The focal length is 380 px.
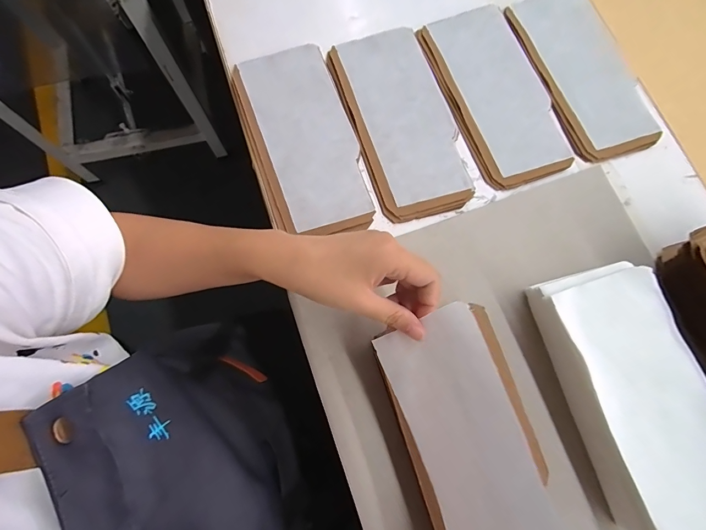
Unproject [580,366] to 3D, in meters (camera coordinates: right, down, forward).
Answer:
(0.190, 0.085, 0.316)

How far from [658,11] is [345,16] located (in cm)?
39.4

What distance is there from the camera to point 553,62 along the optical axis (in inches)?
17.77

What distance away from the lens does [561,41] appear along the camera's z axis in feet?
1.499

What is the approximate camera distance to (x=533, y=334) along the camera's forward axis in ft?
1.240

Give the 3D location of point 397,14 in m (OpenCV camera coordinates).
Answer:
(0.055, -0.310, 0.467)

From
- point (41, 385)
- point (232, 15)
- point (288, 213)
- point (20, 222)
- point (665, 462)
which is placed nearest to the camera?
point (41, 385)

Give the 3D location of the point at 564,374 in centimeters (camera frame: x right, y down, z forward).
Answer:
(18.4, 9.5, 32.8)

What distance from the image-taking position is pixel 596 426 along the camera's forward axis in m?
0.307

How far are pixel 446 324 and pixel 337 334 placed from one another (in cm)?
11.7

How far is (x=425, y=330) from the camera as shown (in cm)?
29.1

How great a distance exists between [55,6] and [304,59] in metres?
1.051

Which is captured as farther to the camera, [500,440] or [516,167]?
[516,167]

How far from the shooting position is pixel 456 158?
0.414 meters

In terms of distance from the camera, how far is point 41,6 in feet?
3.333

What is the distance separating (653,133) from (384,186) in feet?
1.010

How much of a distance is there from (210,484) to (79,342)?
146 millimetres

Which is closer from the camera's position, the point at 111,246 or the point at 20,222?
the point at 20,222

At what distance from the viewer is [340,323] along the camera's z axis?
0.359m

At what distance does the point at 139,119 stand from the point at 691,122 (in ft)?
4.117

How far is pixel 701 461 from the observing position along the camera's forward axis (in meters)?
0.285

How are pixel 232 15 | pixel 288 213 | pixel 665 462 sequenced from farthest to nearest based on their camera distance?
pixel 232 15 > pixel 288 213 > pixel 665 462

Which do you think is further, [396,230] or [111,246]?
[396,230]
